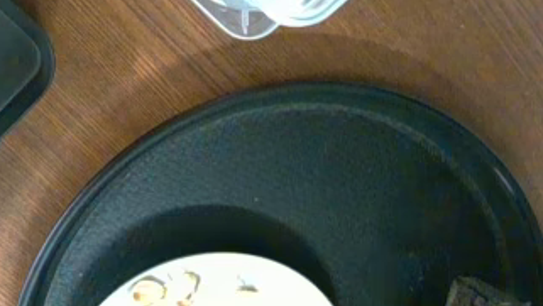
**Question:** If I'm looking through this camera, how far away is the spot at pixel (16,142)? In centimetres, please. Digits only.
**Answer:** 30

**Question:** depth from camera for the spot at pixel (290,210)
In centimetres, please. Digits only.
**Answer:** 36

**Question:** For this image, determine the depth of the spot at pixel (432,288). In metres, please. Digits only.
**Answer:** 0.40

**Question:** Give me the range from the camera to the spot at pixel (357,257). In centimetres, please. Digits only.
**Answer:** 38

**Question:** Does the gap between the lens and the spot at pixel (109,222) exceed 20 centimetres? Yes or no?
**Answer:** Yes.

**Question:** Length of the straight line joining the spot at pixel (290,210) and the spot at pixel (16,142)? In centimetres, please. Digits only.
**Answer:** 17

